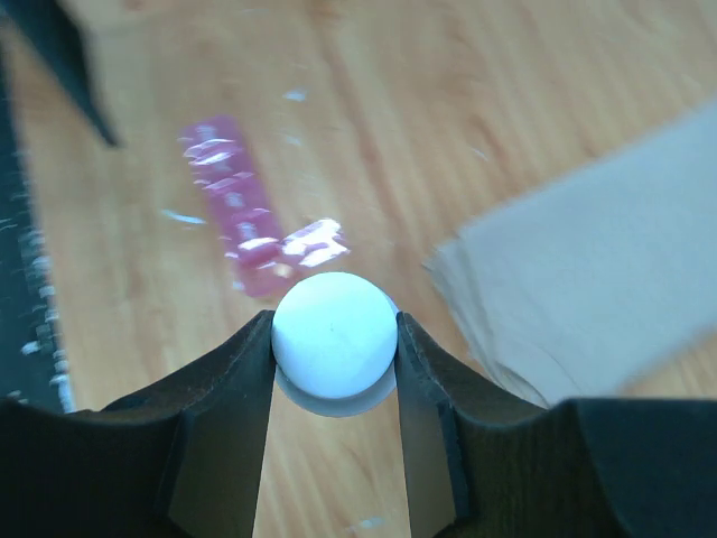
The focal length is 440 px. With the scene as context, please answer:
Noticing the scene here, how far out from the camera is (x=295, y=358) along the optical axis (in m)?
0.129

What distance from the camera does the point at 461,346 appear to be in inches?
12.64

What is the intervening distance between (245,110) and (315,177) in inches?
3.33

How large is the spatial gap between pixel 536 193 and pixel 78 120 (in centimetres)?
37.2

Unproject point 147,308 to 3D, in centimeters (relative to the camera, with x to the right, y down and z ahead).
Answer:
(-15.6, 3.2, 32.6)

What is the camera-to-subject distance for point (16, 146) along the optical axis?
35.4cm

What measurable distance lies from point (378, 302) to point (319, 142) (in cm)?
25.0

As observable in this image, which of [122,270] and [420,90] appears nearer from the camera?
[122,270]

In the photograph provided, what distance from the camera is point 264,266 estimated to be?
33.2 cm

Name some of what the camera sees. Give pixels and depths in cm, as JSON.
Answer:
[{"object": "small white-capped bottle", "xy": [334, 334], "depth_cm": 13.1}]

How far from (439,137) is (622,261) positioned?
0.166 metres

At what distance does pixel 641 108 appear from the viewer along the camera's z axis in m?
0.364

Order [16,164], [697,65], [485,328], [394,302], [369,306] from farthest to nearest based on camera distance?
[697,65] > [16,164] > [394,302] > [485,328] > [369,306]

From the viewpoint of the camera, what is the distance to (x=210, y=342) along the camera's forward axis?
32.1 centimetres

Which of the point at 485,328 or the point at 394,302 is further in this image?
the point at 394,302

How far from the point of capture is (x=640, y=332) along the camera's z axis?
0.295 meters

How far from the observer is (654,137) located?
0.337 metres

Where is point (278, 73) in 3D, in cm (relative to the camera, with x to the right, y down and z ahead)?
(-6.6, -16.4, 37.0)
